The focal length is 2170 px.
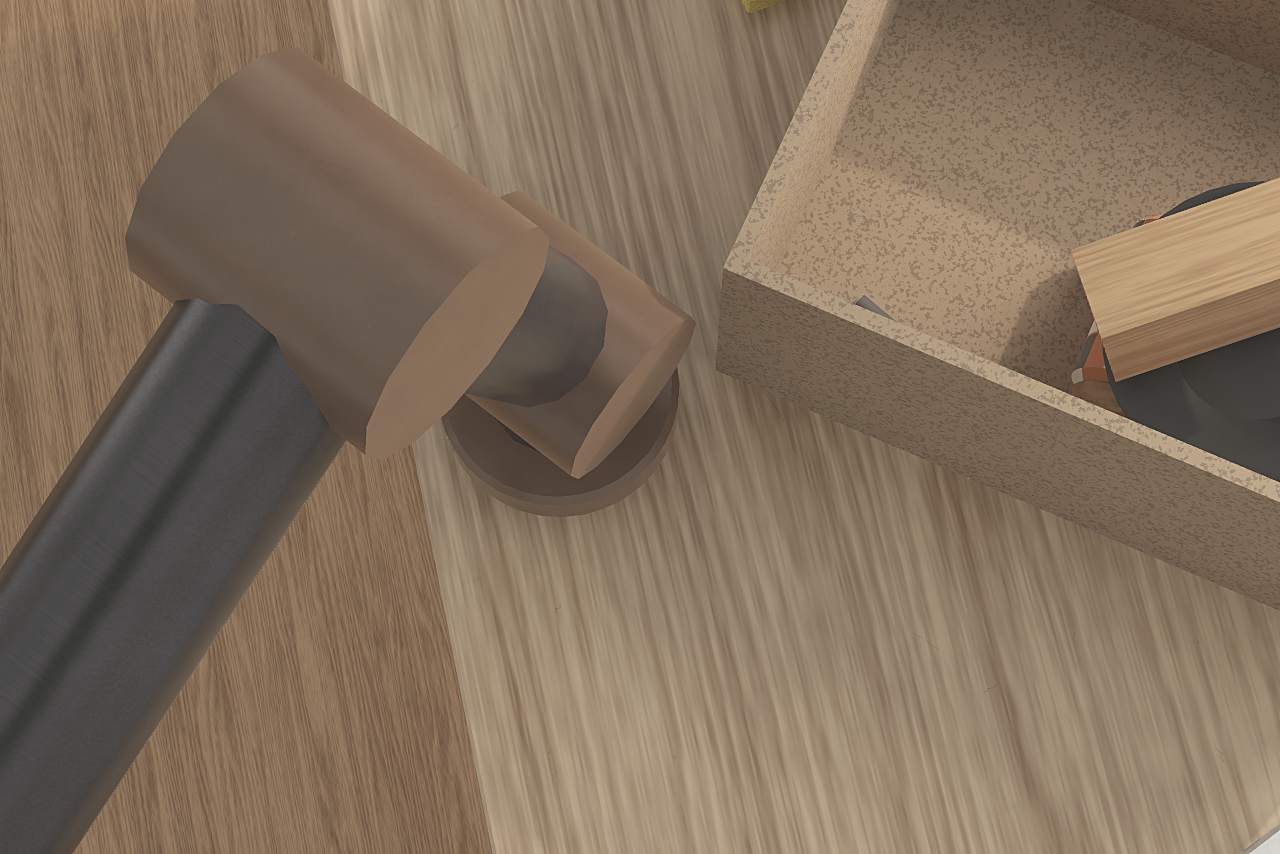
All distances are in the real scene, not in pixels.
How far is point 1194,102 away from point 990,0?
0.130m

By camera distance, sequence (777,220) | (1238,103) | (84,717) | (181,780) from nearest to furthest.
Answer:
(84,717)
(777,220)
(1238,103)
(181,780)

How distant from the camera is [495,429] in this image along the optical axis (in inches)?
45.69

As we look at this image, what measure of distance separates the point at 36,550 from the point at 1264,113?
78.2 centimetres

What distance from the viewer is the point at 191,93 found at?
1.998 metres

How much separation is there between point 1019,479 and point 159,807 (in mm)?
955

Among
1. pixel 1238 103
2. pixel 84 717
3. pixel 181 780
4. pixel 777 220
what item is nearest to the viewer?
pixel 84 717

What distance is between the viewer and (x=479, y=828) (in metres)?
1.821

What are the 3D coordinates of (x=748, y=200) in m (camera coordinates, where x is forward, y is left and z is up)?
(1.230, -0.061, 0.128)

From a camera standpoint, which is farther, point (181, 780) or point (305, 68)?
point (181, 780)

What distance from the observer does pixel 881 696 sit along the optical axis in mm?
1156

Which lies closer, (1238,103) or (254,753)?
(1238,103)

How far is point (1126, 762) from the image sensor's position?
1.145 metres

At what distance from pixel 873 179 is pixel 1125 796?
367 mm

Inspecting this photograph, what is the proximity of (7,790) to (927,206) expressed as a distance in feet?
2.185

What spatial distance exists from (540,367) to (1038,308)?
380 mm

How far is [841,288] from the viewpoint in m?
1.213

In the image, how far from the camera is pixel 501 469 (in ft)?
3.788

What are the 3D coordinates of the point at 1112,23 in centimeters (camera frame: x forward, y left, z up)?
(125.3, -27.2, 23.3)

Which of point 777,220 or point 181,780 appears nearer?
point 777,220

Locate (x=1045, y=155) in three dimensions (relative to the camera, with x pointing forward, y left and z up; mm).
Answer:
(1232, -230, 154)

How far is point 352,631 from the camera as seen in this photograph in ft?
6.121

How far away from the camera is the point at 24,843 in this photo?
0.742 metres
